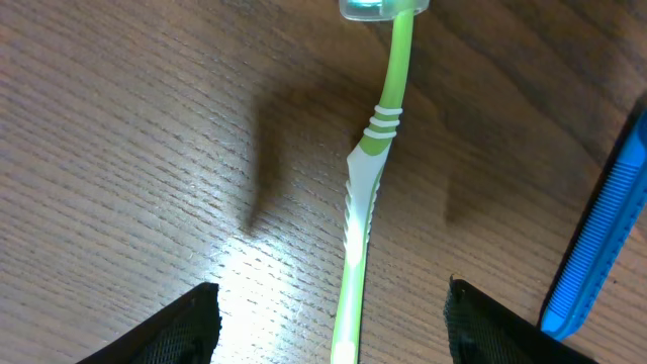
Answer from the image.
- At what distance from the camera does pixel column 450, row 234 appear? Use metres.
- Pixel column 450, row 234 sits about 0.116 metres away.
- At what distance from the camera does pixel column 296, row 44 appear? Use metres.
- Pixel column 296, row 44 sits about 0.097 metres away.
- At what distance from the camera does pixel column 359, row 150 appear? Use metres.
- Pixel column 359, row 150 sits about 0.105 metres away.
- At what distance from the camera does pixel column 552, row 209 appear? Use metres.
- Pixel column 552, row 209 sits about 0.114 metres away.
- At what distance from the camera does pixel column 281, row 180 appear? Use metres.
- Pixel column 281, row 180 sits about 0.109 metres away.
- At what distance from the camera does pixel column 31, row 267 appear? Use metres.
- Pixel column 31, row 267 sits about 0.116 metres away.
